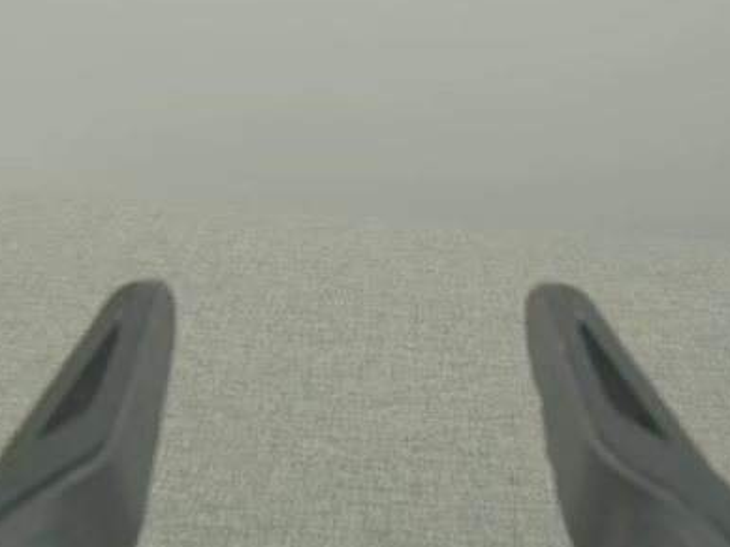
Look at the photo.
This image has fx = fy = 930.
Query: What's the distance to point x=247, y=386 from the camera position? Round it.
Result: 31 centimeters
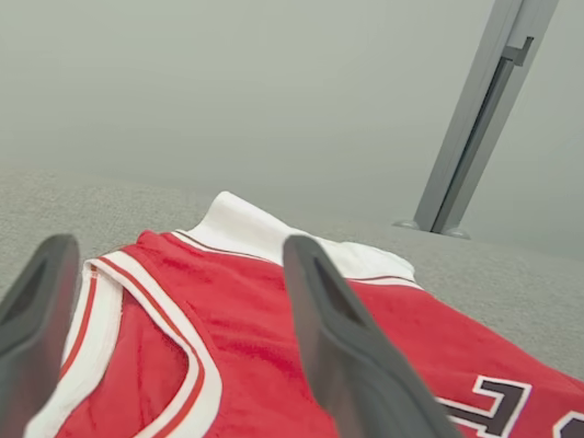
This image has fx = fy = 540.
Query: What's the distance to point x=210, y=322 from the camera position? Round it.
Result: 28 centimeters
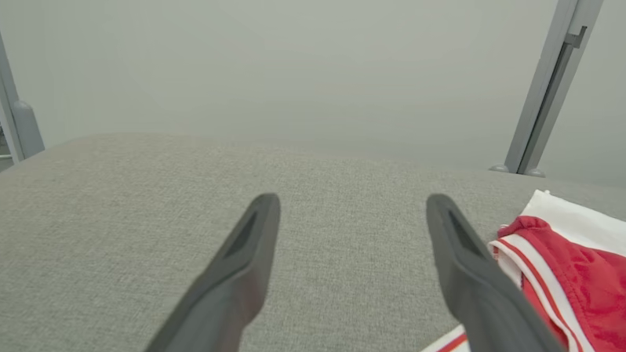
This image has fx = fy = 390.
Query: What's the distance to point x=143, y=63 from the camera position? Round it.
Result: 73 centimeters
